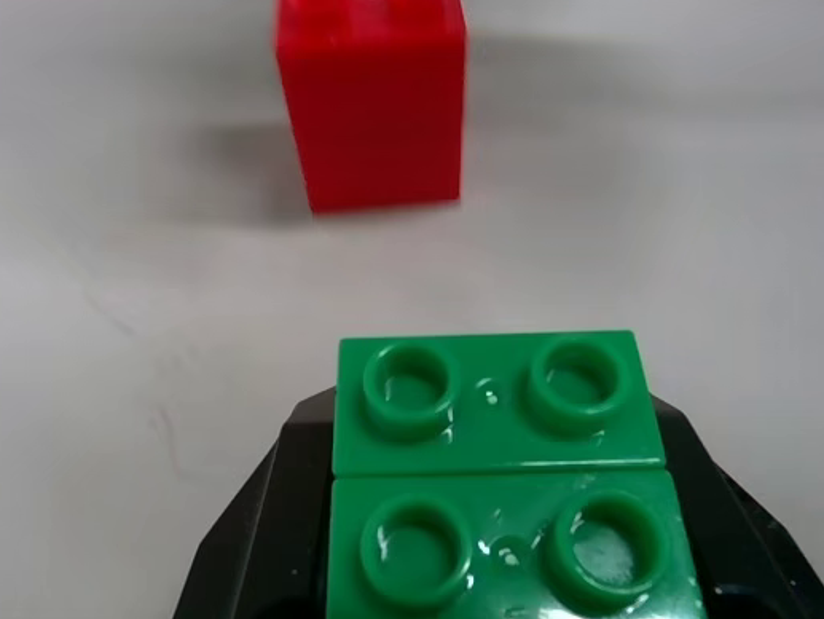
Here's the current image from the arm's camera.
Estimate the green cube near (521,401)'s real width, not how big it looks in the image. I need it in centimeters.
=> 1.6 centimeters
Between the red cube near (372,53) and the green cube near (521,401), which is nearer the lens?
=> the green cube
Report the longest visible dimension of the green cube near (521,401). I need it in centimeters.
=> 3.5 centimeters
